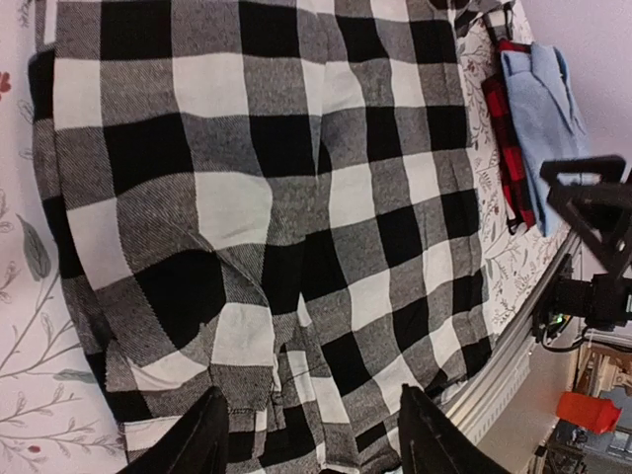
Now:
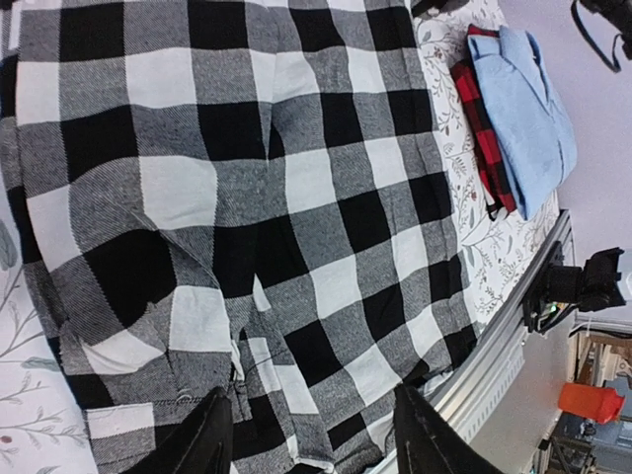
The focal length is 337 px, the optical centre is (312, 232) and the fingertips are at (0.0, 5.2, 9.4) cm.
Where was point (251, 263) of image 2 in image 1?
[298, 280]
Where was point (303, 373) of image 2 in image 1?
[337, 385]
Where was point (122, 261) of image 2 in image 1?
[175, 281]
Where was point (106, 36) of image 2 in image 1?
[152, 34]
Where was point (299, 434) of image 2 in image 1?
[328, 441]
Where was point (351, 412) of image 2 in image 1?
[377, 420]
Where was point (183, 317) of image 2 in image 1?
[228, 333]
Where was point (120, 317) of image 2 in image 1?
[174, 339]
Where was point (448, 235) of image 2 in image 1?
[475, 251]
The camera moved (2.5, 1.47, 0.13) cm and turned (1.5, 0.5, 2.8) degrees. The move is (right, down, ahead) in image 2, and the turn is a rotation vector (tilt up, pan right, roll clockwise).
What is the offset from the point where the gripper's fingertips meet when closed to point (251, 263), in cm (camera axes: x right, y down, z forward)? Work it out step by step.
Match in image 1: (298, 280)
Lens distortion: small
Corrected for the turn = (298, 280) rotated by (-1.5, -0.5, -2.8) degrees = (298, 290)
Parallax in x = 298 − 251 = 47 px
Pixels from centre = 298 − 312 = -14 px
Depth = (focal length × move right − pixels from centre × move ahead) ÷ parallax = (337 × 2.5 − (-14) × 0.13) ÷ 47 = (842.5 − (-1.82)) ÷ 47 = 844.32 ÷ 47 = 18.0 cm
Right of the camera = (x − centre x) × depth ÷ focal length = (251 − 312) × 18.0 ÷ 337 = -3.3 cm
Down from the camera = (y − centre y) × depth ÷ focal length = (263 − 232) × 18.0 ÷ 337 = 1.7 cm
Offset = (right, down, depth) − fingertips = (-3.3, 1.7, 18.0) − (0.0, 5.2, 9.4) = (-3.3, -3.5, 8.6) cm
Between the fingers? no
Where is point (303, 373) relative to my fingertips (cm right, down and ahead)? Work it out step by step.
Match in image 1: (337, 385)
Lens distortion: small
Corrected for the turn = (337, 385) rotated by (-1.5, -0.5, -2.8) degrees = (342, 394)
Parallax in x = 342 − 303 = 39 px
Pixels from centre = 342 − 312 = 30 px
Depth = (focal length × move right − pixels from centre × move ahead) ÷ parallax = (337 × 2.5 − 30 × 0.13) ÷ 39 = (842.5 − 3.9) ÷ 39 = 838.6 ÷ 39 = 21.5 cm
Right of the camera ≈ -0.6 cm
Down from the camera ≈ 9.6 cm
Offset = (right, down, depth) − fingertips = (-0.6, 9.6, 21.5) − (0.0, 5.2, 9.4) = (-0.6, 4.4, 12.1) cm
Between the fingers? no
